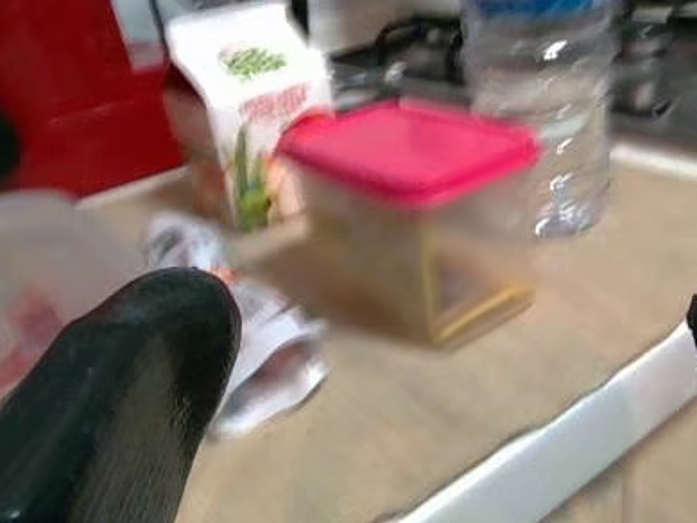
I need to know if the small carton at (x=246, y=94) is closer than 200 mm to the camera.
A: No B: Yes
A
I need to know if the box at (x=418, y=214) is closer than 500 mm to the camera.
A: Yes B: No
A
I need to know if pixel (x=113, y=192) is closer than 300 mm to the camera.
A: Yes B: No
B
I need to know if pixel (x=416, y=31) is closer than 2000 mm to the camera.
A: Yes B: No
A
I need to know if pixel (x=312, y=310) is closer than 130 mm to the camera.
A: No B: Yes
A
